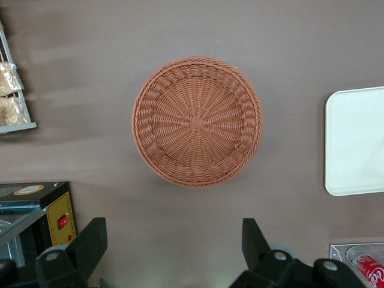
* **pixel (356,88) camera depth:** 0.550m.
* **distance to pixel (267,230) minus distance to pixel (161,76):** 0.124m.
* **camera depth of the basket at (196,121):** 0.560m.
* **estimated depth of pixel (249,36):** 0.531m.
* **pixel (215,150) camera distance:** 0.573m.
* **pixel (294,89) distance to camera:** 0.554m.
* **point-to-point distance the basket at (196,121)–pixel (267,230):** 0.352m.
